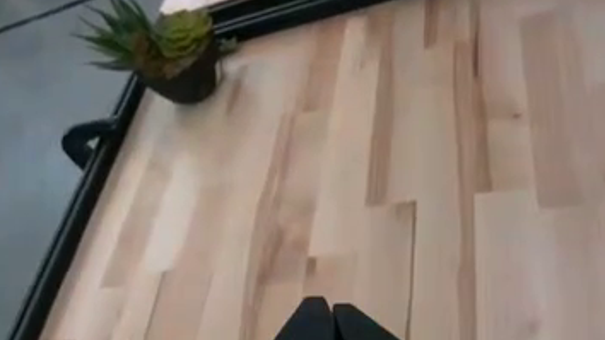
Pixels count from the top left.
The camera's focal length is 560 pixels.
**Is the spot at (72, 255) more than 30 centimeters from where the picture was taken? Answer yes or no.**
Yes

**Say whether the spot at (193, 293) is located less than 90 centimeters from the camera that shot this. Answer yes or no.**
Yes

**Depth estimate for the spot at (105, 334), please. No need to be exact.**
About 48 centimeters from the camera.

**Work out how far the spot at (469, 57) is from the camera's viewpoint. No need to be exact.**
Estimated at 52 centimeters.

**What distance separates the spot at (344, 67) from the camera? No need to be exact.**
About 59 centimeters.

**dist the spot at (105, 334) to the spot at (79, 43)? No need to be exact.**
approx 295 centimeters

